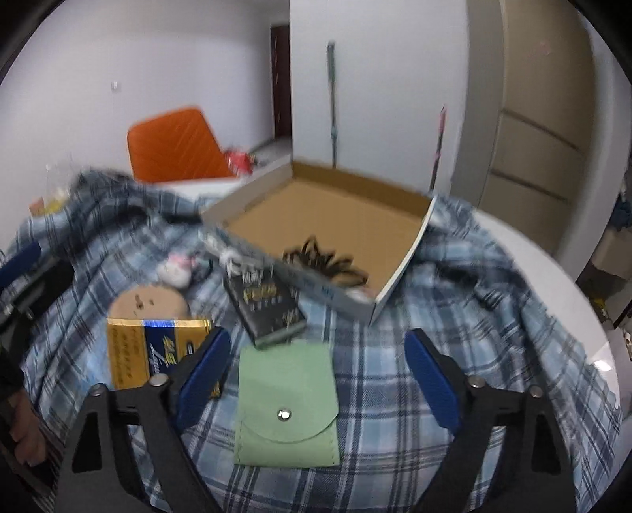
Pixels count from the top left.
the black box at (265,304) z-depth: 187 millimeters
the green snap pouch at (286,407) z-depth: 144 millimeters
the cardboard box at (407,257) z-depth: 205 millimeters
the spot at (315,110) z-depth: 1153 millimeters
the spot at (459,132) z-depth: 1006 millimeters
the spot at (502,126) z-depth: 568 millimeters
